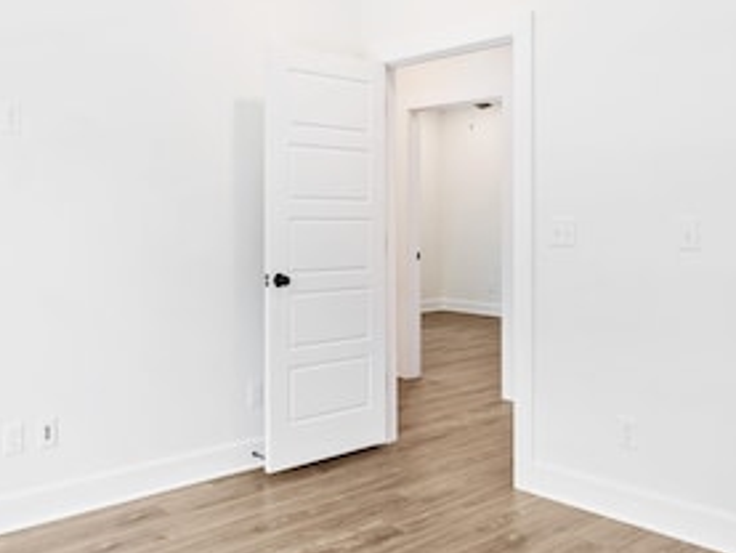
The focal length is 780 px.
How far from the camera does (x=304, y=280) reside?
403 centimetres

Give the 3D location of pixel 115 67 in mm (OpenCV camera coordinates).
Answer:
(-1172, -965, 3397)

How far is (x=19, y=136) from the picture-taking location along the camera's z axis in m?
3.08

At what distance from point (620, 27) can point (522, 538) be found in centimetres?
219

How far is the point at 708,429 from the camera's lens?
3.39 meters

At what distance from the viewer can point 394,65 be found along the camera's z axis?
4.43 m

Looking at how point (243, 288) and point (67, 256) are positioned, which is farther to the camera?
point (243, 288)

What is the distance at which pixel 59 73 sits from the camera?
319 centimetres

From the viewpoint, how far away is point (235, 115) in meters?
3.93

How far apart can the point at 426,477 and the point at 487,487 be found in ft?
0.99

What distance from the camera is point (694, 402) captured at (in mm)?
3414

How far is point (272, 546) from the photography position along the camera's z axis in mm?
3151

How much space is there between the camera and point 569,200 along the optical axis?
3719mm

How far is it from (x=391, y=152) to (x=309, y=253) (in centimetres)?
82

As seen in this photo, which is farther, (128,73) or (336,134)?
(336,134)

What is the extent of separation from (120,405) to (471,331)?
5.82m

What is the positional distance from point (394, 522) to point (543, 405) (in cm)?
93

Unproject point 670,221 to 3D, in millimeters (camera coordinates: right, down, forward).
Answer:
(1217, -241, 3425)

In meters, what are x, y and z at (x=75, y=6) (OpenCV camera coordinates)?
(-1.31, -1.20, 3.23)

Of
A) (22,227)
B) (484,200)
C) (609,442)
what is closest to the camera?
(22,227)

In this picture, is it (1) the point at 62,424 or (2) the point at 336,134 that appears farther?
(2) the point at 336,134

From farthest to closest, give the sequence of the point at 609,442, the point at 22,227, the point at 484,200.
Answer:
the point at 484,200
the point at 609,442
the point at 22,227

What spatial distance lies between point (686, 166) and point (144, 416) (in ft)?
8.54
